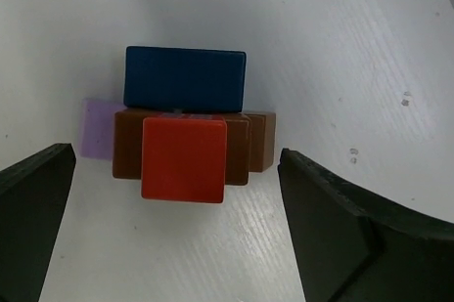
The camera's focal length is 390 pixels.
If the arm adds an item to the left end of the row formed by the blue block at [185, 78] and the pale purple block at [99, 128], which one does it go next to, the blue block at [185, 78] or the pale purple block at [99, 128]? the pale purple block
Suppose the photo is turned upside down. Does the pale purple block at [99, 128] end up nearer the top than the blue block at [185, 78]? yes
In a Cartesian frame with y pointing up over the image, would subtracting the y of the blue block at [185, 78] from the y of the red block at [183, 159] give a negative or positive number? negative
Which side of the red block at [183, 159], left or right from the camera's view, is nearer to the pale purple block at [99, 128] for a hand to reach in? left
